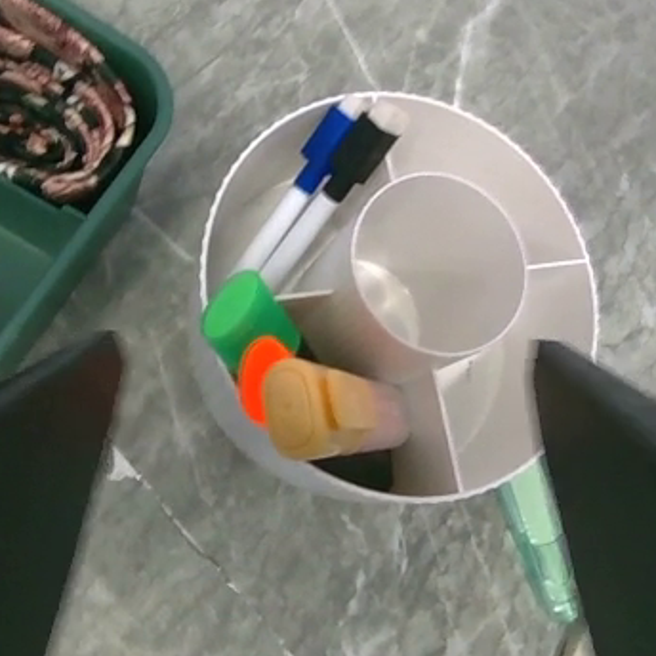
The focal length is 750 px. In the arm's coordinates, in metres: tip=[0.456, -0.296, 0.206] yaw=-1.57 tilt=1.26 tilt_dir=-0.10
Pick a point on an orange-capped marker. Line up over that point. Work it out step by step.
Orange-capped marker: at (266, 353)
Where the gripper would land: (263, 408)
Error right in the picture: about 0.000 m
Error up in the picture: about 0.015 m
Picture right, in the arm's axes = (cos(yaw), sin(yaw)) = (cos(-1.57), sin(-1.57)) = (0.001, -1.000)
Picture up, in the arm's axes = (-sin(yaw), cos(yaw)) = (1.000, 0.001)
Move = error right * picture right + error up * picture up = 0.000 * (0.001, -1.000) + 0.015 * (1.000, 0.001) = (0.015, 0.000) m
New position = tip + move = (0.456, -0.296) + (0.015, 0.000) = (0.471, -0.296) m
Distance to move = sqrt(0.015^2 + 0.000^2) = 0.015 m
Lined up before the move (within 0.02 m)? 0.015 < 0.02, so yes
